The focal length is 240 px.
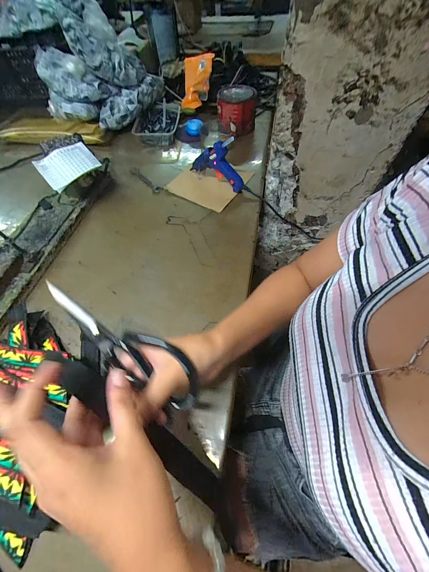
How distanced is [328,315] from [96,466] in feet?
0.715

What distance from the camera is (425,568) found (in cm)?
13.4

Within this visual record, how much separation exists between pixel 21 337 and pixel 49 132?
673mm

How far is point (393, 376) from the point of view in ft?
0.565

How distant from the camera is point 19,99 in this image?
2.856 feet

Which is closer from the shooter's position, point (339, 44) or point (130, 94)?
point (339, 44)

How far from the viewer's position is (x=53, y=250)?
0.476 meters

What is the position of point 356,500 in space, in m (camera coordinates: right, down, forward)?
(0.098, 0.148, 0.167)

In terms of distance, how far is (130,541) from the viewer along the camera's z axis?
0.135 m

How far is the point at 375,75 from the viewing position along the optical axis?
0.322m

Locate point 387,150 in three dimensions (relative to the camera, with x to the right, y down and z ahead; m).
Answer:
(0.281, -0.220, 0.393)

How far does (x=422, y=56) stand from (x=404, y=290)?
329 millimetres

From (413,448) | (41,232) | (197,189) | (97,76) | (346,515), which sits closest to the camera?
(413,448)

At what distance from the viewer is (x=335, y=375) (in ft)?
0.704

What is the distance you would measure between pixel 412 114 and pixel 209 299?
15.94 inches

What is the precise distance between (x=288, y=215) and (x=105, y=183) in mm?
425

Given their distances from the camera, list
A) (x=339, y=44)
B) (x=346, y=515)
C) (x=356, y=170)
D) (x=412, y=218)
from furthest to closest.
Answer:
(x=356, y=170) > (x=339, y=44) > (x=412, y=218) > (x=346, y=515)

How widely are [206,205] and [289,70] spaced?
268mm

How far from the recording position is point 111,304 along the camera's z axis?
0.414 m

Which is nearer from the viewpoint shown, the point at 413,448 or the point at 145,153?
the point at 413,448

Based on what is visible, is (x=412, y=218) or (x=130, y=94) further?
(x=130, y=94)

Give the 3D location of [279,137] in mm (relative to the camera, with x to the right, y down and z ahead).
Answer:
(113, -261, 424)

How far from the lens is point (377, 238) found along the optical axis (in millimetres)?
220
